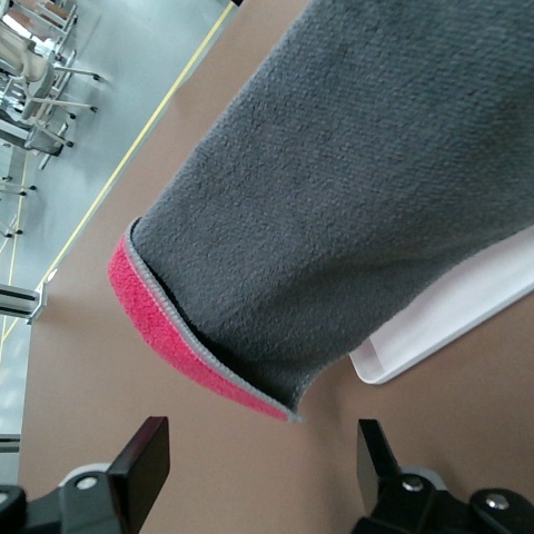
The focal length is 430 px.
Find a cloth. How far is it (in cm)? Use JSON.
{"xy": [408, 132], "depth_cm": 13.8}
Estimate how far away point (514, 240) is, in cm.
20.7
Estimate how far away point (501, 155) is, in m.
0.140
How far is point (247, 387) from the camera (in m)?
0.181
